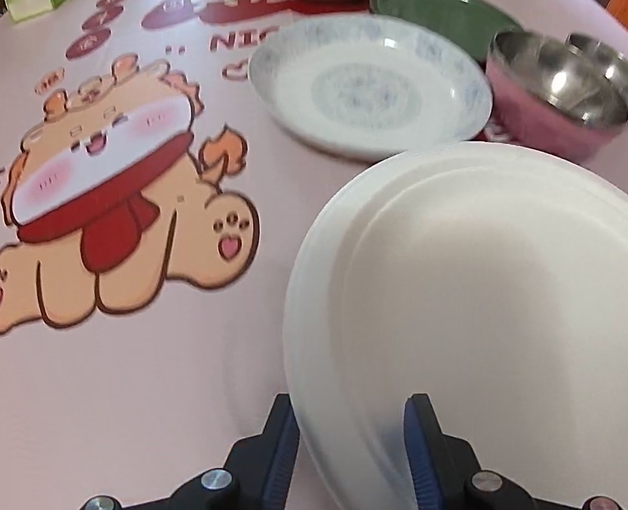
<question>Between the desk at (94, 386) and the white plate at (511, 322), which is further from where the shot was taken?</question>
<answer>the desk</answer>
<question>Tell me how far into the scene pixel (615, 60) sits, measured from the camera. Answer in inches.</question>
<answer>11.5 inches</answer>
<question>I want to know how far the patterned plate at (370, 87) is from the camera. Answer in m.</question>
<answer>0.287 metres</answer>
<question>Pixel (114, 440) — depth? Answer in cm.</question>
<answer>17.2 centimetres</answer>
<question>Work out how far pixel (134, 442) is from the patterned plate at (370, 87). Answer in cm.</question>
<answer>28.7 centimetres</answer>
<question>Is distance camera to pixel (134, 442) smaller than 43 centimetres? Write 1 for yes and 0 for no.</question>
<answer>1</answer>
